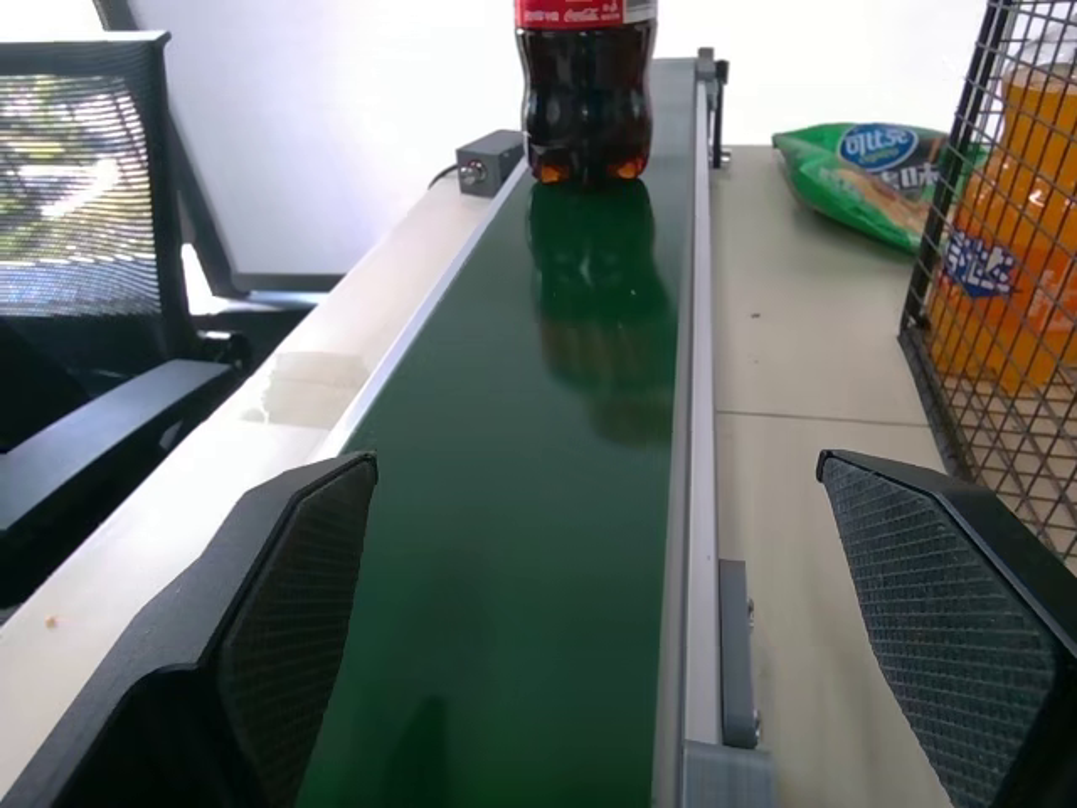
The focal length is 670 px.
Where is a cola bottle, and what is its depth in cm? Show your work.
Position in the image: (584, 86)
Edges: (524, 91), (648, 91)
Size in pixels = 648 - 524 = 124 px
Actual size ≈ 5.5 cm
Depth = focal length * actual size / size in pixels = 670 * 5.5 / 124 = 29.7 cm
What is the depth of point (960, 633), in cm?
6.8
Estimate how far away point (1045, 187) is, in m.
0.223
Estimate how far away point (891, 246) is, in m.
0.390
